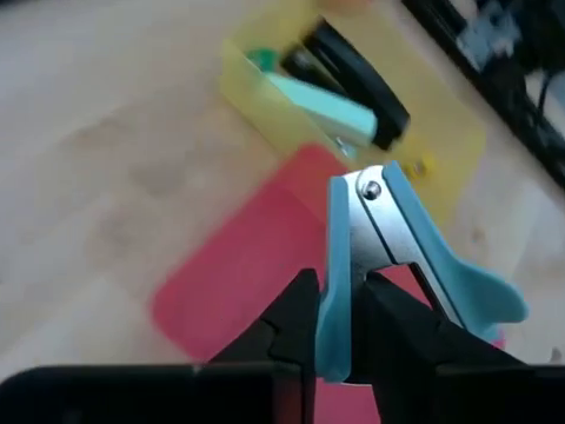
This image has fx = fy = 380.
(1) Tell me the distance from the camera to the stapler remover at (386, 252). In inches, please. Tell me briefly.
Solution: Roughly 4.1 inches from the viewpoint.
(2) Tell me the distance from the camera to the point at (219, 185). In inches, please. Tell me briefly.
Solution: Roughly 13.2 inches from the viewpoint.
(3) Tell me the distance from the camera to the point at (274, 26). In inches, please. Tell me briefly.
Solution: Roughly 14.6 inches from the viewpoint.
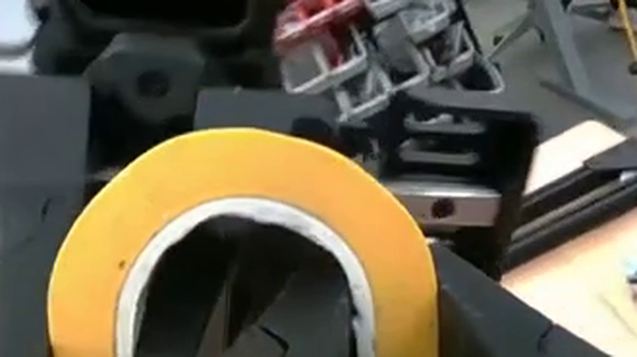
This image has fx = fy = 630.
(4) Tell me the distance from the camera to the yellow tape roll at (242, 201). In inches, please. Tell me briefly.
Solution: Roughly 3.3 inches from the viewpoint.
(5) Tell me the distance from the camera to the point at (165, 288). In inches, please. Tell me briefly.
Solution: Roughly 3.4 inches from the viewpoint.
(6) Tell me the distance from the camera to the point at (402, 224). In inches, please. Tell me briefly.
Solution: Roughly 3.3 inches from the viewpoint.
